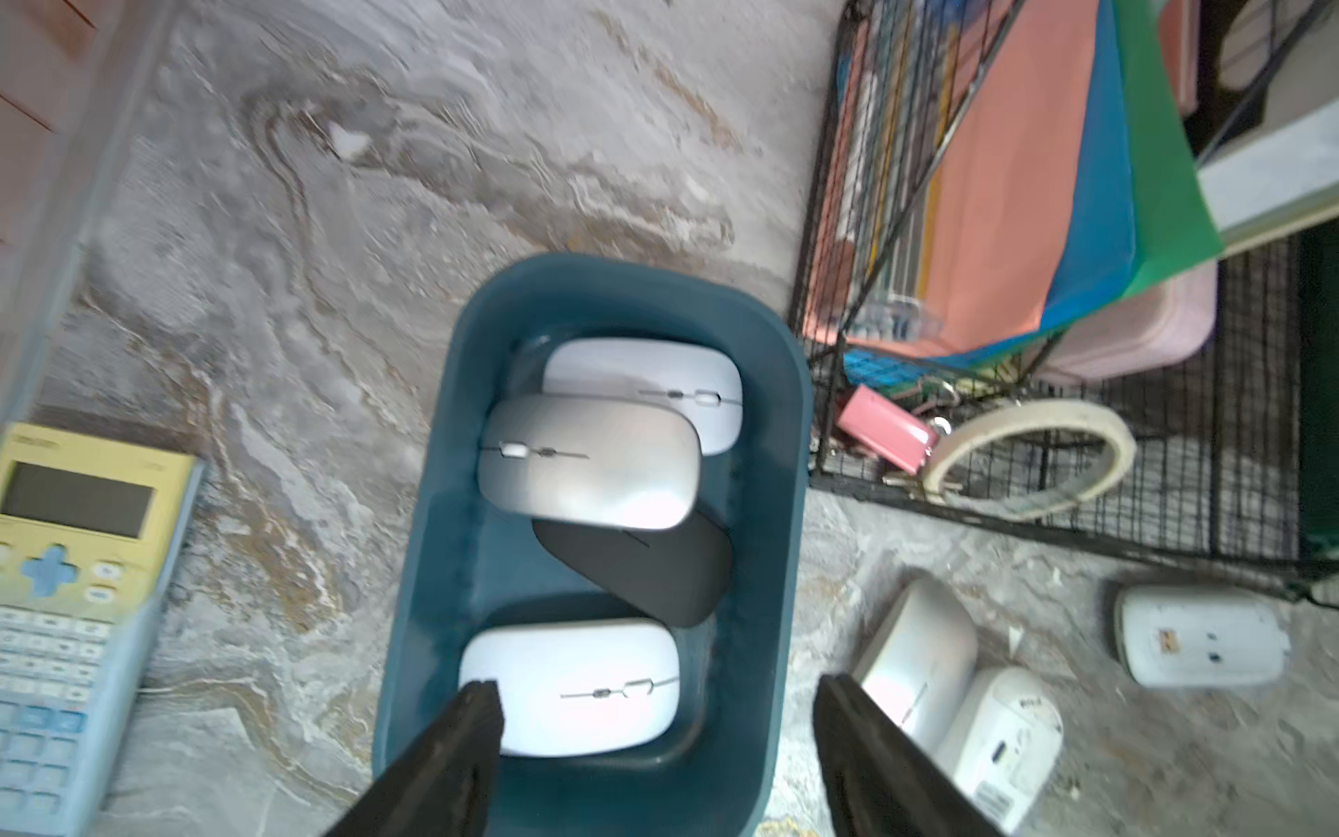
Longest side of the grey mouse @ (x=579, y=460) — how long (cm)?
=> 10.4
Along the viewing direction, how far away is the white mouse @ (x=588, y=678) (cm)?
=> 23.1
